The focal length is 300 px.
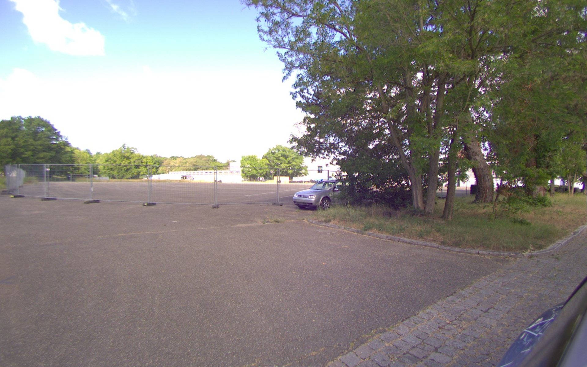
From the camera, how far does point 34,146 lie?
72.6 m

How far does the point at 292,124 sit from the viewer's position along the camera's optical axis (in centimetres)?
1203

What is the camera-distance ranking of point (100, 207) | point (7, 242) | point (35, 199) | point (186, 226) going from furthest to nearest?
point (35, 199), point (100, 207), point (186, 226), point (7, 242)

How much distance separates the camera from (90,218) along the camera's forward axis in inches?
408

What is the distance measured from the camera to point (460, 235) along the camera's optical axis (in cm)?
753

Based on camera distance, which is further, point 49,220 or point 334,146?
point 334,146

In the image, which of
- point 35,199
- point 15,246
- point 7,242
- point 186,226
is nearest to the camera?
point 15,246

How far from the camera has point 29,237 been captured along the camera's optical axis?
725 centimetres

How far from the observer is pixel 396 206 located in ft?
39.3

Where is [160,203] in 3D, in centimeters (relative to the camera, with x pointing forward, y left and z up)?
(1635, 698, -120)

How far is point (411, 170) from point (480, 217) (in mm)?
3527

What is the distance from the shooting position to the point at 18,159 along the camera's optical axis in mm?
58362

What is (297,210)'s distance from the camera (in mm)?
13781

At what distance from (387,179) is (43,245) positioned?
1016 centimetres

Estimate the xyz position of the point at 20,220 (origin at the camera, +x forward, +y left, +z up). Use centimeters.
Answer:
(964, 853, -125)

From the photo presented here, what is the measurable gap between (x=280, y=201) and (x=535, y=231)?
12859mm

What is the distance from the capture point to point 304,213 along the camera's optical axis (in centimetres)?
1308

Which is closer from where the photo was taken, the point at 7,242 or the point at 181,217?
the point at 7,242

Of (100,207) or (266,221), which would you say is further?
(100,207)

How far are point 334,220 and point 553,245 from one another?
18.6 ft

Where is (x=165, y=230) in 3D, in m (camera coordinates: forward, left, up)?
(8.49, 3.47, -1.35)

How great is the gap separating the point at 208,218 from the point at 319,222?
161 inches

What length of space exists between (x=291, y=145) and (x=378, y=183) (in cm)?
372
